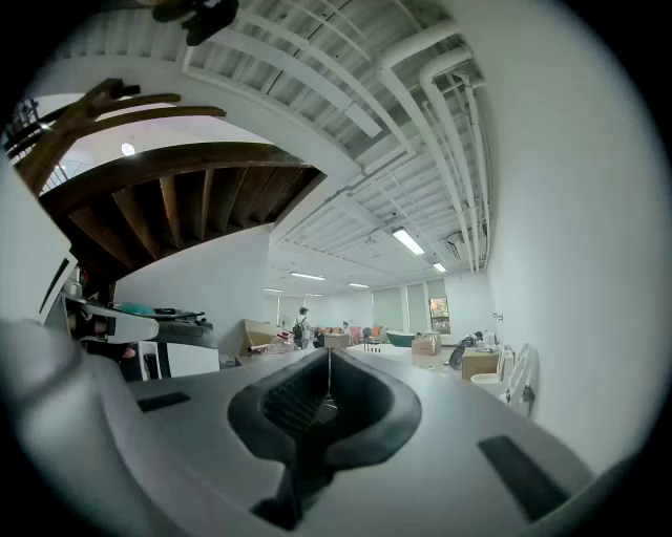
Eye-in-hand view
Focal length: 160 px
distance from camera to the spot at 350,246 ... 344 centimetres
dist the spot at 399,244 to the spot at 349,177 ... 196 centimetres
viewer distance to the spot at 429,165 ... 136 centimetres
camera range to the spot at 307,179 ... 156 centimetres
